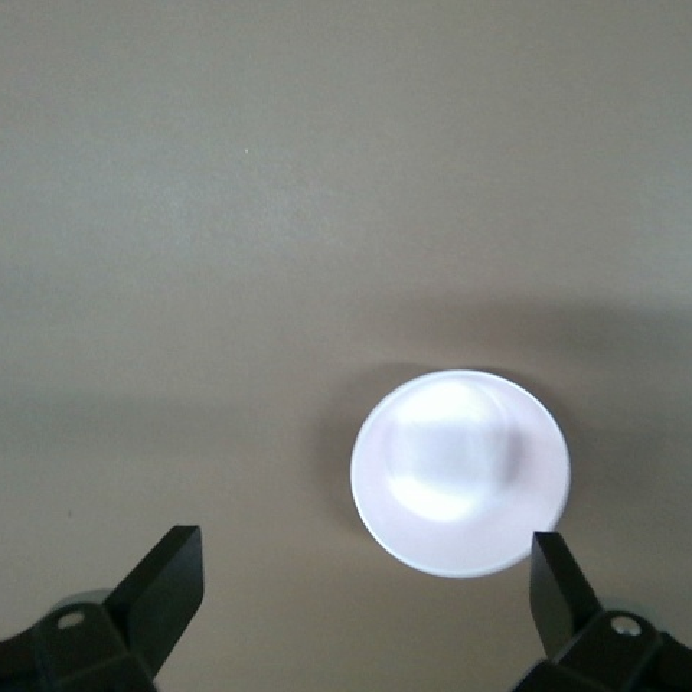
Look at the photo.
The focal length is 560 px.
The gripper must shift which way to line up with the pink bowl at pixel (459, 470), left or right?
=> right
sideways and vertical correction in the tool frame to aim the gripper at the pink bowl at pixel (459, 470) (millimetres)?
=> right: 46, down: 28
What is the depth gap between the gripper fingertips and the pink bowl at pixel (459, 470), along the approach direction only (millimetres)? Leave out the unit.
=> 184
